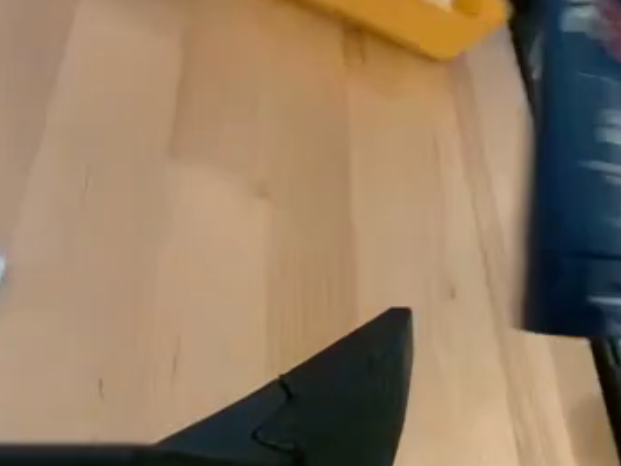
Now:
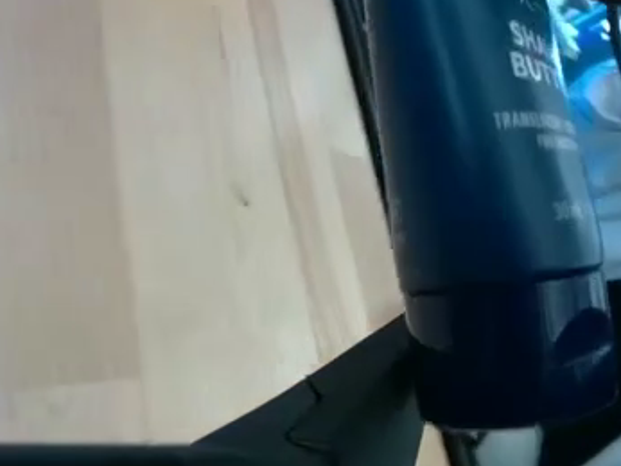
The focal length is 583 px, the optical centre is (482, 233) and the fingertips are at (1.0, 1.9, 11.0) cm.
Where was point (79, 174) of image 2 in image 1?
[327, 278]
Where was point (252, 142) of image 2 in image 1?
[459, 240]
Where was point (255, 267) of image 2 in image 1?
[459, 355]
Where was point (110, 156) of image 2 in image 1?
[349, 261]
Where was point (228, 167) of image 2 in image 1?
[440, 266]
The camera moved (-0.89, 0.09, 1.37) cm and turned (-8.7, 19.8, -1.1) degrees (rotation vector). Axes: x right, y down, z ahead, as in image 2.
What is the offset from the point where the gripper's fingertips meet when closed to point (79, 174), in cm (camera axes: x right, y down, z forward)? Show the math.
Same point in image 1: (327, 278)
Lens distortion: small
Without the rotation = (327, 278) rotated by (8.7, -19.8, 1.1) degrees = (78, 183)
Disparity in y = 183 − 174 = 9 px, too small to triangulate
Depth ≈ 23.5 cm
Right of the camera ≈ -16.4 cm
Down from the camera ≈ -2.4 cm
Offset = (right, down, depth) − fingertips = (-16.4, -2.4, 23.5) − (1.0, 1.9, 11.0) = (-17.4, -4.3, 12.5) cm
Would the fingertips close on that exact spot? no
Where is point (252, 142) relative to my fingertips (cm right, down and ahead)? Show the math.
Same point in image 1: (459, 240)
Lens distortion: small
Without the rotation = (459, 240) rotated by (8.7, -19.8, 1.1) degrees = (245, 144)
Disparity in x = 245 − 252 = -7 px, too small to triangulate
Depth ≈ 32.7 cm
Right of the camera = (x − centre x) × depth ÷ focal length = (252 − 482) × 32.7 ÷ 583 = -12.9 cm
Down from the camera = (y − centre y) × depth ÷ focal length = (142 − 233) × 32.7 ÷ 583 = -5.1 cm
Offset = (right, down, depth) − fingertips = (-12.9, -5.1, 32.7) − (1.0, 1.9, 11.0) = (-13.9, -7.0, 21.7) cm
Would the fingertips close on that exact spot? no
